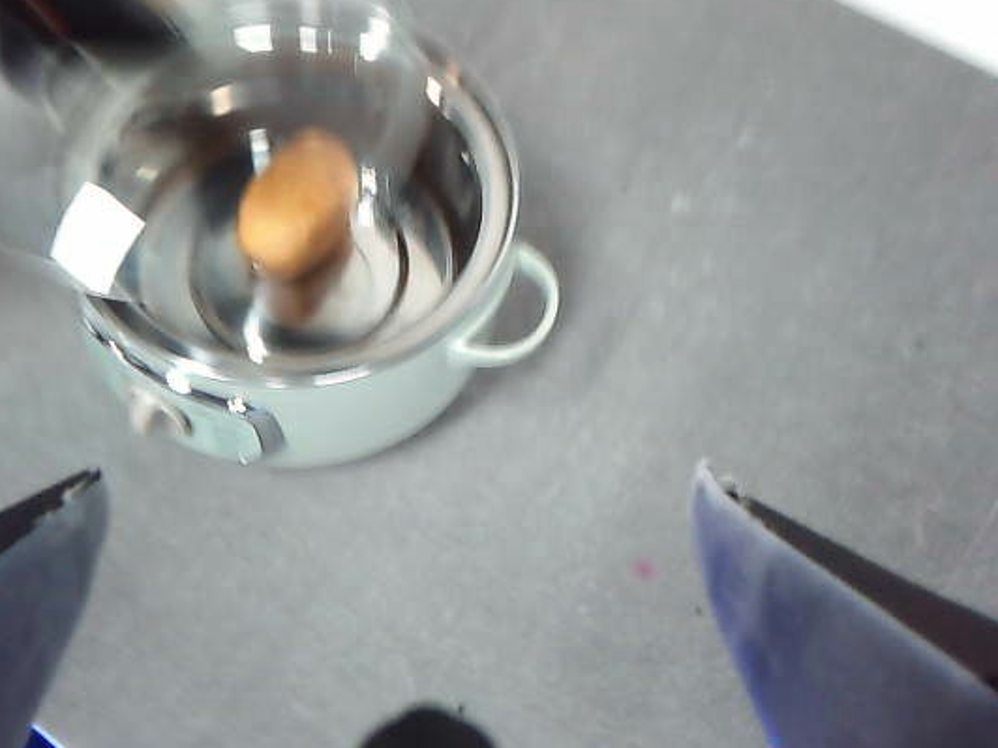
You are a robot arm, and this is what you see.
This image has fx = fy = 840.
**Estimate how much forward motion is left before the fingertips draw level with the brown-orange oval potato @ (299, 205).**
13.4 in.

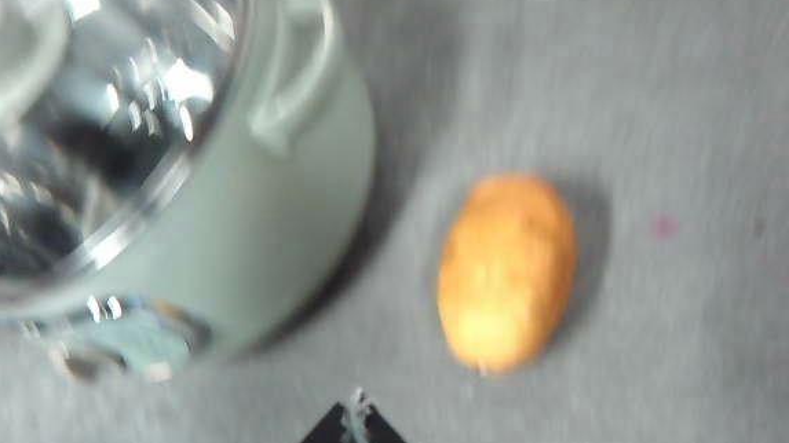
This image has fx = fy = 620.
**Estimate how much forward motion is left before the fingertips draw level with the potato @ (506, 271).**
5.2 in.

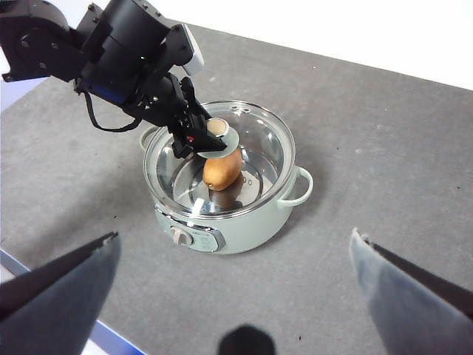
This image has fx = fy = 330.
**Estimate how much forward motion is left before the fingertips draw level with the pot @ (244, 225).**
12.1 in.

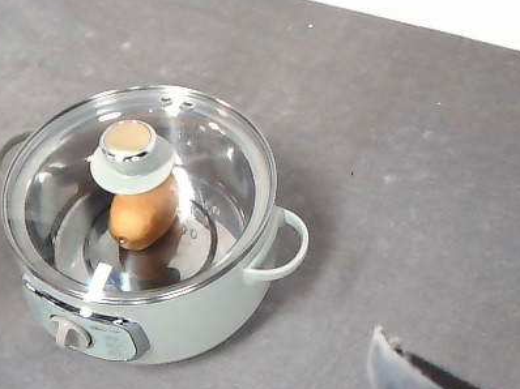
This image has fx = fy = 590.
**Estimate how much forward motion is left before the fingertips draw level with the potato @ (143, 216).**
15.2 in.

